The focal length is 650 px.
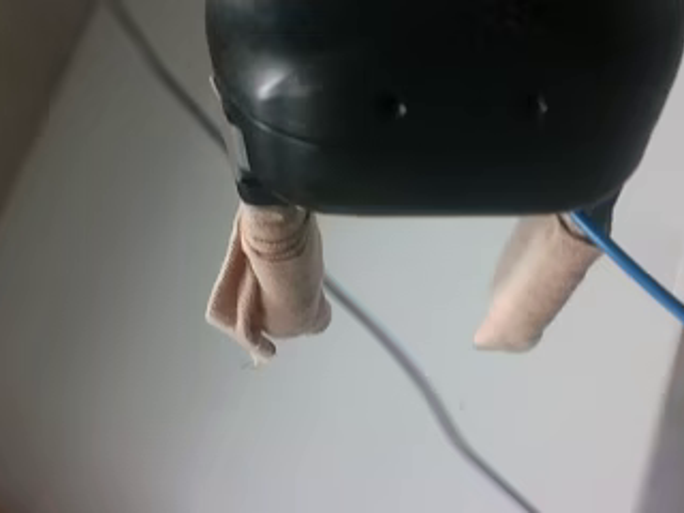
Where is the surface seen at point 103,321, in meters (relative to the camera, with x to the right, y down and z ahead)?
(-0.604, 0.166, 1.681)

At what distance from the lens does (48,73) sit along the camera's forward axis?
2.206m

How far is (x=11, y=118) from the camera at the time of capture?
2.135 metres

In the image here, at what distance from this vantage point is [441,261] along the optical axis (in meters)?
1.249

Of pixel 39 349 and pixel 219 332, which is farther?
pixel 39 349

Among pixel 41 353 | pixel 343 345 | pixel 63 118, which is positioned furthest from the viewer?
pixel 63 118

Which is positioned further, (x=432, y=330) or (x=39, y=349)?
(x=39, y=349)

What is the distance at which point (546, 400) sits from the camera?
3.468ft

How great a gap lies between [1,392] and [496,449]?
53.96 inches

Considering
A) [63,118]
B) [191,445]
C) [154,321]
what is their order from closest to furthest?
[191,445] → [154,321] → [63,118]

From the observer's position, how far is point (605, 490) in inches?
38.08

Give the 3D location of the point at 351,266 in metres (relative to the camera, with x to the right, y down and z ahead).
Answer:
(0.020, 0.020, 1.354)

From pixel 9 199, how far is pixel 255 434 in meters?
1.314

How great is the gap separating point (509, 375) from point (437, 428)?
6.30 inches

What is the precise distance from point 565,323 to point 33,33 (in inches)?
75.36

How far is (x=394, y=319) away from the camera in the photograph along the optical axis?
1.253 meters

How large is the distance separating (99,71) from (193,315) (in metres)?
1.046

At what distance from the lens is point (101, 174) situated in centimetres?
193.3

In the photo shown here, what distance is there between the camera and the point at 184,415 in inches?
56.29

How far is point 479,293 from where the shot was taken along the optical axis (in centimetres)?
118.2

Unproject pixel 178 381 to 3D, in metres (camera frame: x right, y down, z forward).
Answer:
(-0.368, 0.282, 1.477)

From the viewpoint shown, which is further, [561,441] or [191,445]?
[191,445]

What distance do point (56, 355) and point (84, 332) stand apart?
0.336 feet
